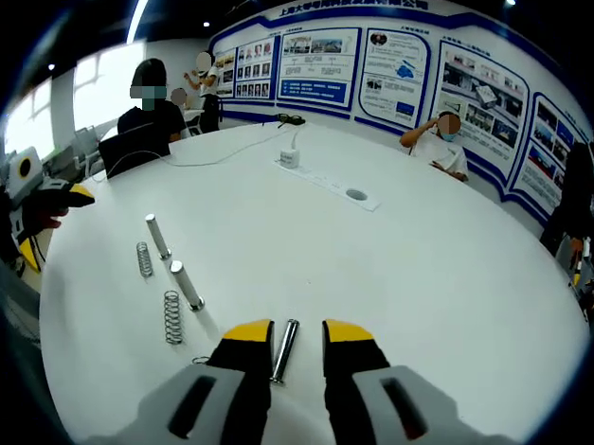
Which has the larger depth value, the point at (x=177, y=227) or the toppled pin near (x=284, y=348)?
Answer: The point at (x=177, y=227)
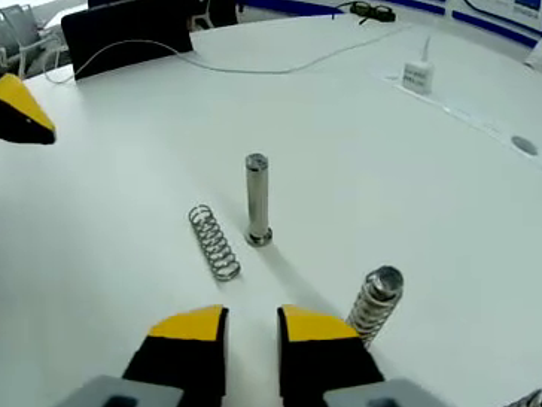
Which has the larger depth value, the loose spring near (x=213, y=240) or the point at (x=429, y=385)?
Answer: The loose spring near (x=213, y=240)
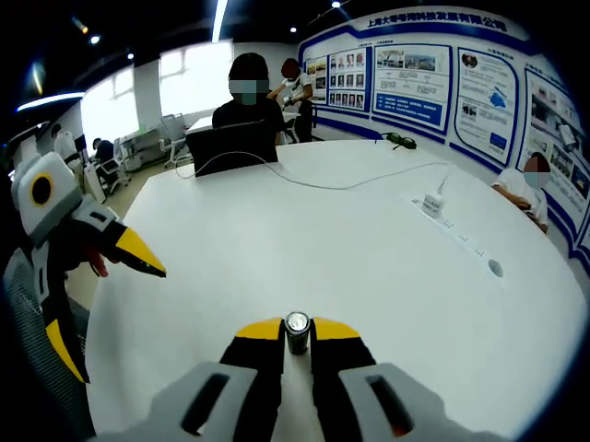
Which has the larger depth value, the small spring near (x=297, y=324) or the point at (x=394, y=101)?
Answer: The point at (x=394, y=101)
